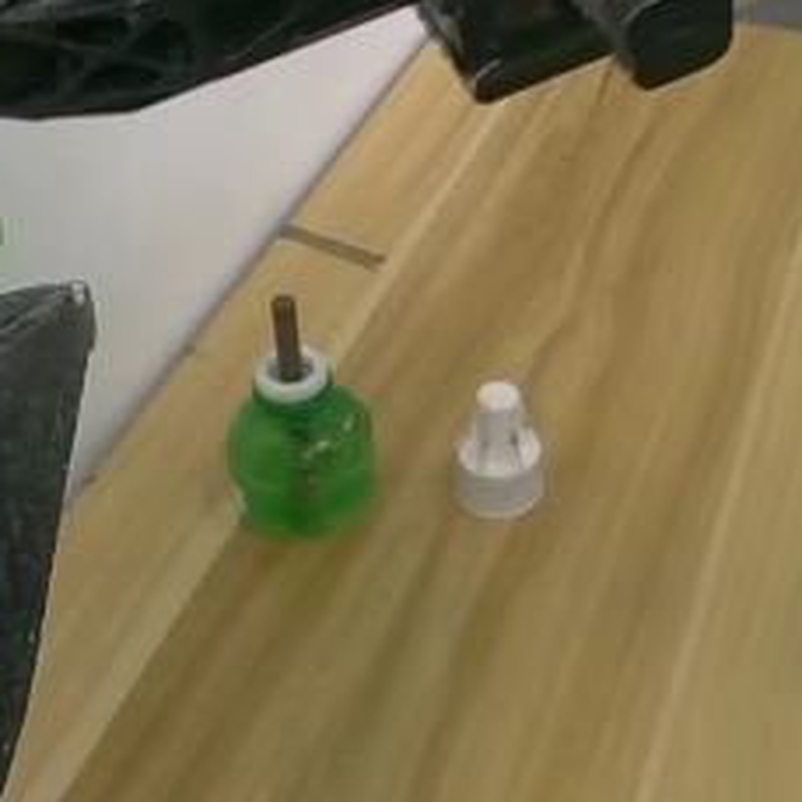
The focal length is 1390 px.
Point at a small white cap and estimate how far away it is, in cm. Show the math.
Pixel: (499, 453)
Endpoints: (499, 379), (499, 520)
Apparent size = 520 − 379 = 141 px
True size ≈ 4.3 cm
Distance = focal length × true size ÷ apparent size = 1390 × 4.3 ÷ 141 = 42.4 cm
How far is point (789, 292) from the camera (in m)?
0.487
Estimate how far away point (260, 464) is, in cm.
40.5
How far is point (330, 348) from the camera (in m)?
0.485
